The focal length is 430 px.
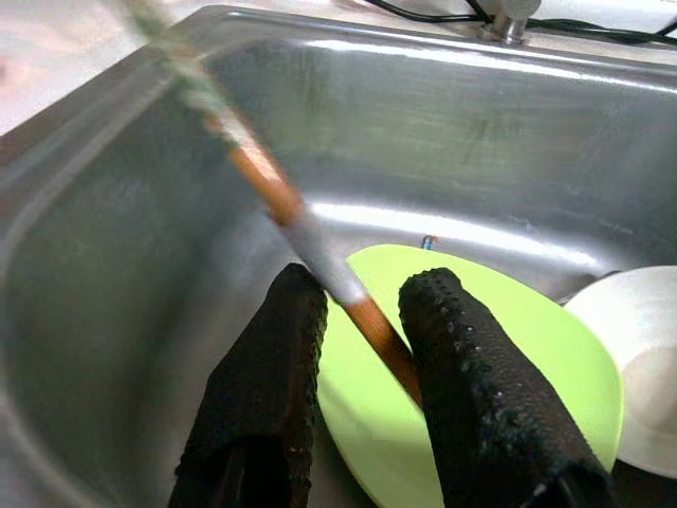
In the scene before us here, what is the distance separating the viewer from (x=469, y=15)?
1.302ft

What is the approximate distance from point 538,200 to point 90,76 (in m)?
0.389

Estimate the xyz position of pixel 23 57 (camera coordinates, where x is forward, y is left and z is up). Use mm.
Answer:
(258, 194, 119)

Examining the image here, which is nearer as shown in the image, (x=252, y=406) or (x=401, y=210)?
(x=252, y=406)

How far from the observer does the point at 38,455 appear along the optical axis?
97 millimetres

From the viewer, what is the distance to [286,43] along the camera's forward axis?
0.333 m

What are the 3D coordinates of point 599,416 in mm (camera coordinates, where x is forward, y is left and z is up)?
(284, -177, -112)

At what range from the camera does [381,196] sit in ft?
1.374

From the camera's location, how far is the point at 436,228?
1.408 ft

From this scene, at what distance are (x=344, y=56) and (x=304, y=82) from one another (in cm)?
3.9

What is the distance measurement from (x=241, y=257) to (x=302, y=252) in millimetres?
278

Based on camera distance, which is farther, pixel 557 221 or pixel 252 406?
pixel 557 221

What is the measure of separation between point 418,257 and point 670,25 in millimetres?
329

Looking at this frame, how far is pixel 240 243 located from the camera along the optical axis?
0.358m

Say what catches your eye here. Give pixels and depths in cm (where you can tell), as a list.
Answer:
- green plate [568,377]: 30.2 cm
- brown-and-silver stick [286,217]: 8.8 cm
- lime-green plate [529,360]
- thin brown stick [270,191]: 8.7 cm

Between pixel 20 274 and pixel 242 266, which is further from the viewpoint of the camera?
pixel 242 266

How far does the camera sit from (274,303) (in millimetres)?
84

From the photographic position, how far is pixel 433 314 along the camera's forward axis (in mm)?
84
